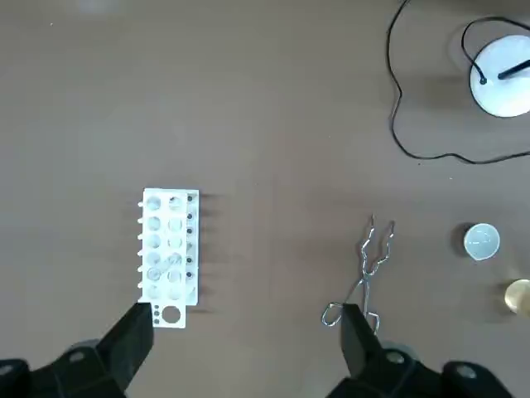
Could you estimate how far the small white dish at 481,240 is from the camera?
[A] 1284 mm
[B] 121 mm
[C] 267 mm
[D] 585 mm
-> [D] 585 mm
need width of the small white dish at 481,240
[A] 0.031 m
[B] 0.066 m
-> [B] 0.066 m
